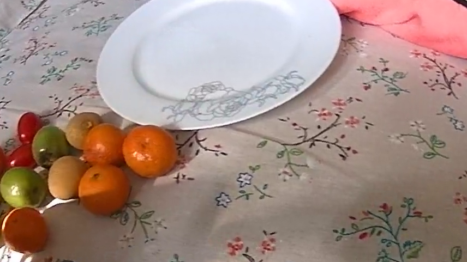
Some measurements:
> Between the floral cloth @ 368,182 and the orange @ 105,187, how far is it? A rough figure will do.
The orange @ 105,187 and the floral cloth @ 368,182 sit about 16 cm from each other.
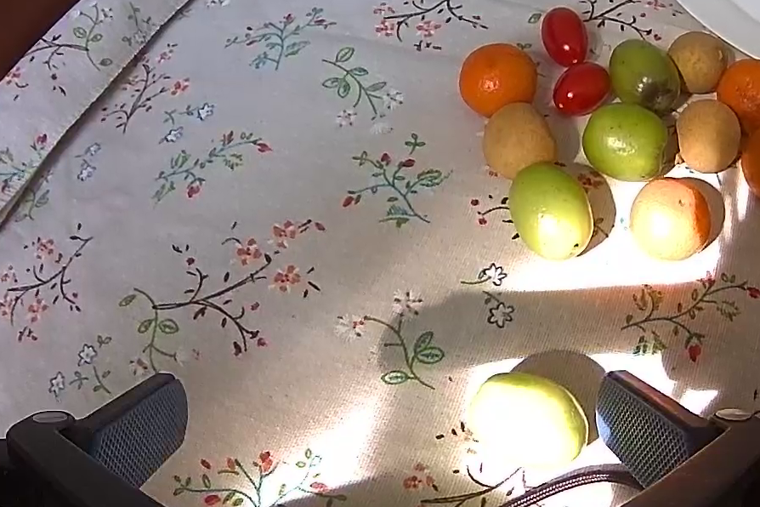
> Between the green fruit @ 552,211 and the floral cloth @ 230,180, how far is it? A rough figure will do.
The floral cloth @ 230,180 and the green fruit @ 552,211 sit about 13 cm from each other.
